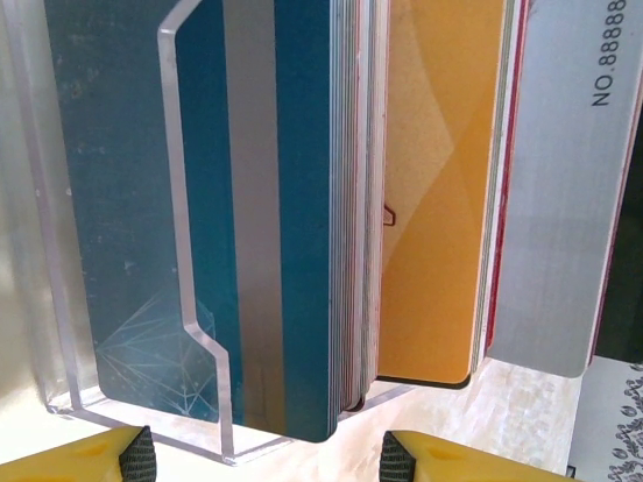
The grey card at (558,211) lies ahead of the gripper tips, along the gripper axis, by 35 millimeters.
The lateral and vertical move bringing the gripper in line with the grey card at (558,211) is 68 millimeters to the right and 40 millimeters up.
